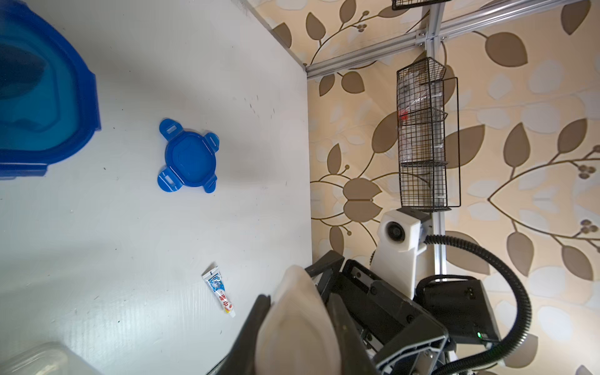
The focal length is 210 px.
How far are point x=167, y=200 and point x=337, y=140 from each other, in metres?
0.611 metres
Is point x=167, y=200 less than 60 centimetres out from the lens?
yes
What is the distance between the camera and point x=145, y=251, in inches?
11.2 inches
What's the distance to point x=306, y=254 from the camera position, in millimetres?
719 millimetres
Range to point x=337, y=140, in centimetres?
78.4 centimetres
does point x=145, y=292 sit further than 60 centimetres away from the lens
no
